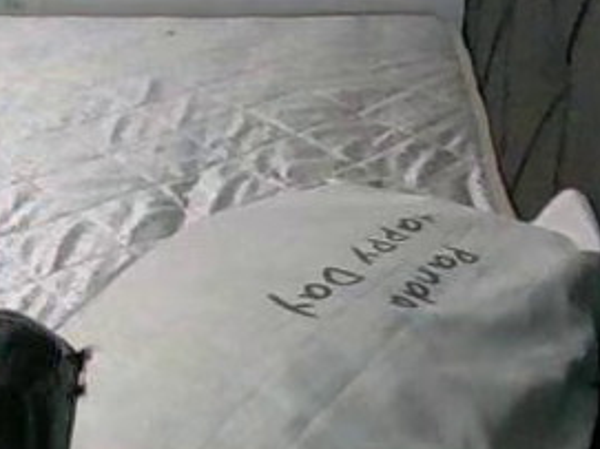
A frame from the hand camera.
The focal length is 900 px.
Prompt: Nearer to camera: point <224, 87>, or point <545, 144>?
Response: Of point <224, 87> and point <545, 144>, the lower depth value goes to point <545, 144>.

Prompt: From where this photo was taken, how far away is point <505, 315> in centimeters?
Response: The estimated depth of point <505, 315> from the camera is 49.7 centimetres.

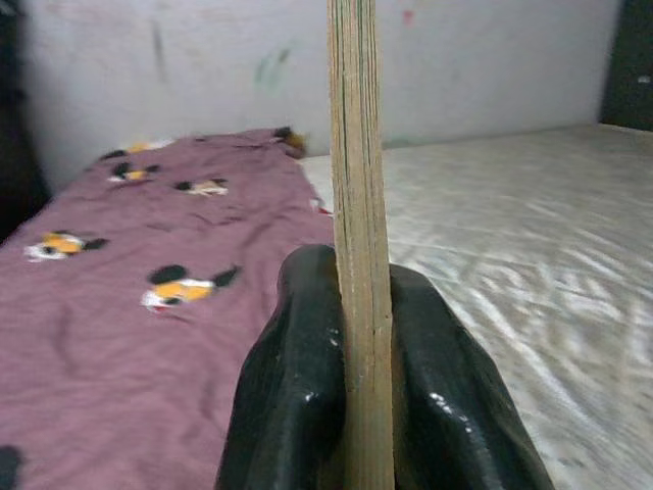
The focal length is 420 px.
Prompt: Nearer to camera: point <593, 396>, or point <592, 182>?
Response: Of point <593, 396> and point <592, 182>, the lower depth value goes to point <593, 396>.

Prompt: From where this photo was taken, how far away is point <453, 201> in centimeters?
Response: The estimated depth of point <453, 201> from the camera is 86.5 centimetres.

